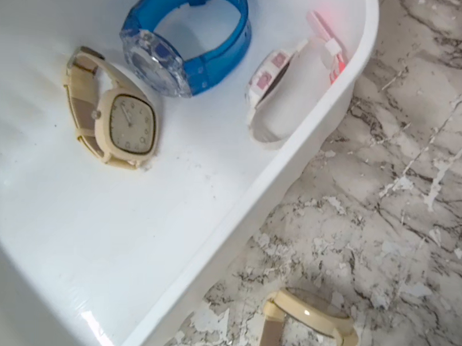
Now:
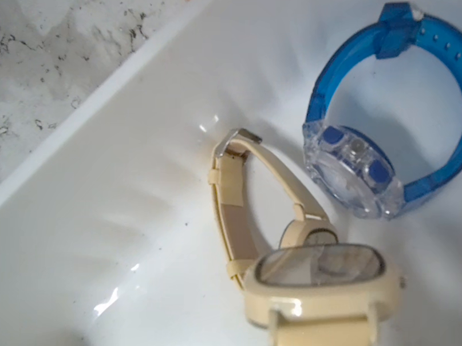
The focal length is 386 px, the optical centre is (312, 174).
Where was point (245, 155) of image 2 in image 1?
[95, 70]
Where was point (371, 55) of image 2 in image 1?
[185, 3]
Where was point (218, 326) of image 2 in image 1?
[79, 187]
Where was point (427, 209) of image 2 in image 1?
[220, 93]
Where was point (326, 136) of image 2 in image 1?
[132, 36]
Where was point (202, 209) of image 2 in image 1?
[67, 114]
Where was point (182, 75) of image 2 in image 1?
[32, 2]
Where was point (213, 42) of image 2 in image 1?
out of view
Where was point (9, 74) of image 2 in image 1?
out of view
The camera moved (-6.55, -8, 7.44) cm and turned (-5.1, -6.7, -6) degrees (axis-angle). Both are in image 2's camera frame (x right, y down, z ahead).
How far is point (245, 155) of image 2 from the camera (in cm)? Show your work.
Same point in image 1: (95, 70)
Lens distortion: small, but non-square pixels can throw off triangulation
Depth by eye ≈ 16.0 cm
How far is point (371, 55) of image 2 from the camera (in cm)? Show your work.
Same point in image 1: (185, 3)
Lens distortion: small, but non-square pixels can throw off triangulation
Depth by eye ≈ 16.3 cm
